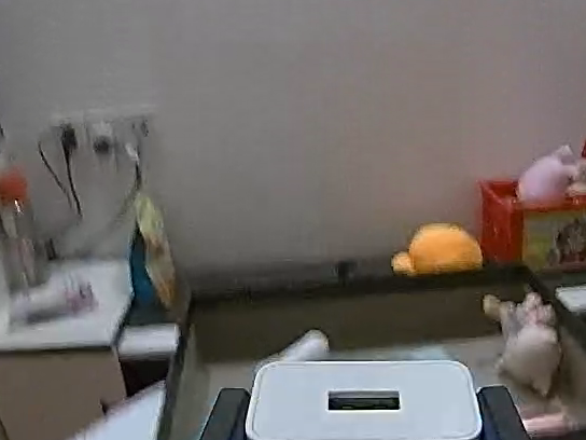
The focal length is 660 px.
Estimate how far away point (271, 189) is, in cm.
147.1
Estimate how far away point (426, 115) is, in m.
1.46
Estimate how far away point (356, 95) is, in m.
1.43
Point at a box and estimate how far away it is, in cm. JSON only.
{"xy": [578, 232], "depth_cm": 135.4}
